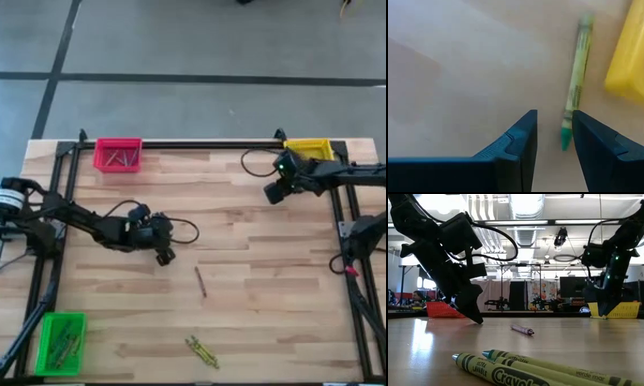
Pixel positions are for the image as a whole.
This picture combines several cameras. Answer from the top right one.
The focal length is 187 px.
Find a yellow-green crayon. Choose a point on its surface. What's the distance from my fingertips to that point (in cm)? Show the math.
Where the fingertips would meet: at (560, 120), depth ~ 10.9 cm
Yellow-green crayon: at (577, 84), depth ~ 13.0 cm
Ahead = object depth - fingertip depth = 13.0 - 10.9 = 2.1 cm
Right of the fingertips ~ 1.4 cm
Down from the fingertips ~ -2.2 cm
Distance = sqrt(ahead**2 + right**2 + down**2) = sqrt(2.1**2 + 1.4**2 + (-2.2)**2) = 3.3 cm
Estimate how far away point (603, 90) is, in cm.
13.1
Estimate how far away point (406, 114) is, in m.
0.116
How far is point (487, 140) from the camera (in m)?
0.120
